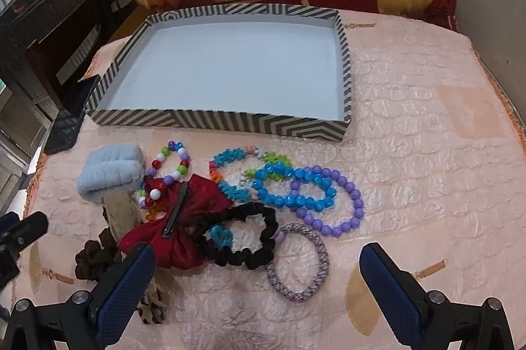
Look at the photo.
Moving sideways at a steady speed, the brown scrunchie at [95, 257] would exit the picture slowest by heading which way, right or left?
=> right
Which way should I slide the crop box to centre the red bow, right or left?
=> left
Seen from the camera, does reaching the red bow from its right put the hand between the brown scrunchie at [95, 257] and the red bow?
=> no
